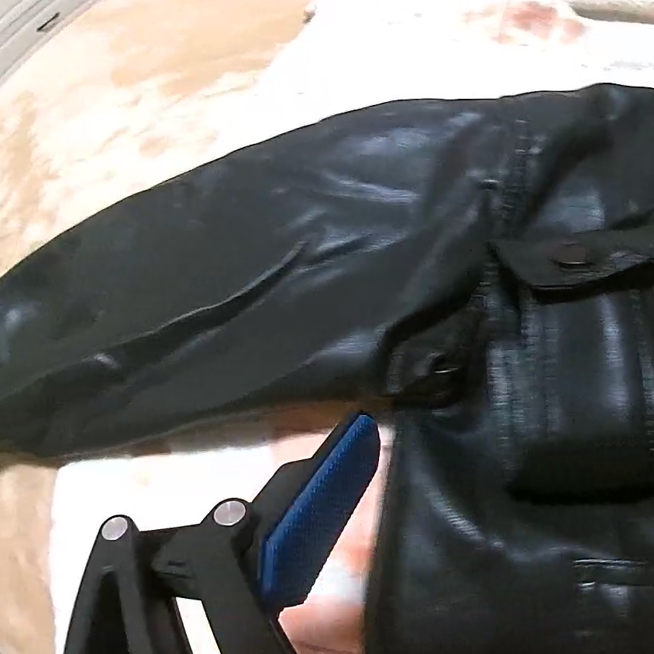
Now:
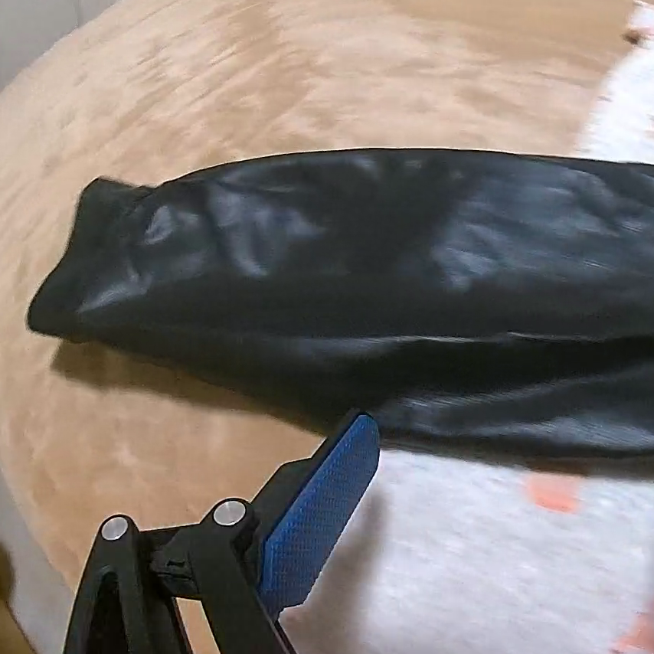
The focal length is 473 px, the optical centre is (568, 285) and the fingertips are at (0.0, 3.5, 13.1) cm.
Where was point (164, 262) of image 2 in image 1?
out of view
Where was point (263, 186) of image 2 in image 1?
[6, 295]
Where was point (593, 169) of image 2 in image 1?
[208, 171]
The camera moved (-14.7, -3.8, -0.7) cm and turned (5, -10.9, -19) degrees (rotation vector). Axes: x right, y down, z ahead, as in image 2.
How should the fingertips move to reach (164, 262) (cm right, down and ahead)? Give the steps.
Match in image 1: out of view, so can't triangulate
Depth ≈ 15.7 cm
Right of the camera ≈ -18.5 cm
Down from the camera ≈ -1.0 cm
Offset = (right, down, depth) - fingertips = (-18.5, -1.0, 15.7) - (0.0, 3.5, 13.1) = (-18.5, -4.5, 2.6) cm
Would closing now pinch that exact spot? no
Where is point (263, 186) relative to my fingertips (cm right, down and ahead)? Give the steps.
Match in image 1: (6, 295)
Lens distortion: too large to triangulate
Depth ≈ 19.7 cm
Right of the camera ≈ -15.3 cm
Down from the camera ≈ -5.0 cm
Offset = (right, down, depth) - fingertips = (-15.3, -5.0, 19.7) - (0.0, 3.5, 13.1) = (-15.3, -8.5, 6.6) cm
Would closing now pinch that exact spot? no
